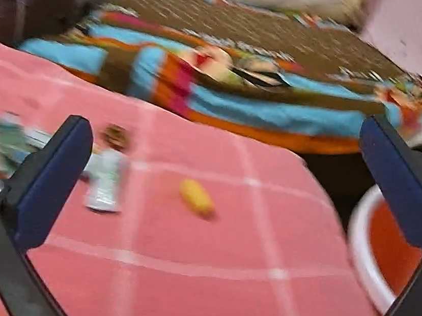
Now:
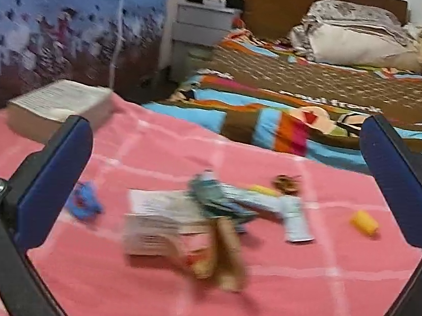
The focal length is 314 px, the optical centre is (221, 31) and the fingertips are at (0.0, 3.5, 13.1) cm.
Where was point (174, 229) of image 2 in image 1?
out of view
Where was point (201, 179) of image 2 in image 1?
[2, 123]
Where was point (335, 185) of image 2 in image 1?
[177, 142]
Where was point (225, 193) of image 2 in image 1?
[37, 140]
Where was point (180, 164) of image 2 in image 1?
[11, 105]
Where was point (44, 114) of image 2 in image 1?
out of view
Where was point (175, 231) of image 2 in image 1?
out of view
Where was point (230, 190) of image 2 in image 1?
[41, 137]
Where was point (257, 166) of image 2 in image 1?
[94, 112]
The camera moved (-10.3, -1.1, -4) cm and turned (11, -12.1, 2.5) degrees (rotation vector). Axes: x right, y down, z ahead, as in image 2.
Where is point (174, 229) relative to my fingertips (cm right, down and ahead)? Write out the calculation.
Match in image 1: out of view, so can't triangulate
Depth by eye ≈ 17.6 cm
Right of the camera ≈ -3.1 cm
Down from the camera ≈ 13.1 cm
From the fingertips = (right, down, depth) − fingertips = (-3.1, 13.1, 17.6) − (0.0, 3.5, 13.1) = (-3.1, 9.6, 4.5) cm
Between the fingers? no
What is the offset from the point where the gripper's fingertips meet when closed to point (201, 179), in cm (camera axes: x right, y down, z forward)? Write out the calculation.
Match in image 1: (2, 123)
Lens distortion: too large to triangulate
Depth by eye ≈ 23.5 cm
Right of the camera ≈ -1.6 cm
Down from the camera ≈ 12.1 cm
From the fingertips = (right, down, depth) − fingertips = (-1.6, 12.1, 23.5) − (0.0, 3.5, 13.1) = (-1.6, 8.6, 10.4) cm
Between the fingers? no
